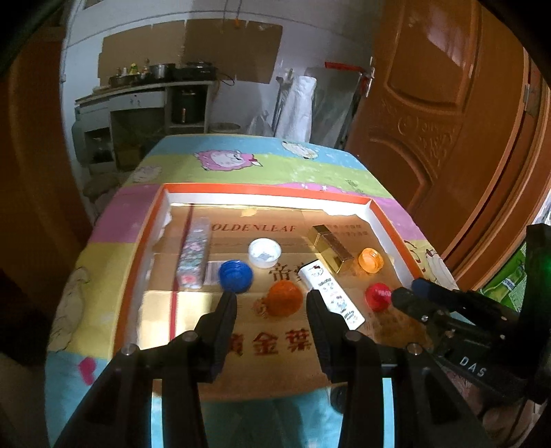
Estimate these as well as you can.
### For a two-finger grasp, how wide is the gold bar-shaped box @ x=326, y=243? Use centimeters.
2.4 centimeters

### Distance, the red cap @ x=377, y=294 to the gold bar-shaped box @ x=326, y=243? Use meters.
0.078 meters

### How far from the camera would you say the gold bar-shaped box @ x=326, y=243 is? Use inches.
8.7 inches

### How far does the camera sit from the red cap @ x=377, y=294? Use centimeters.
19.2 centimeters

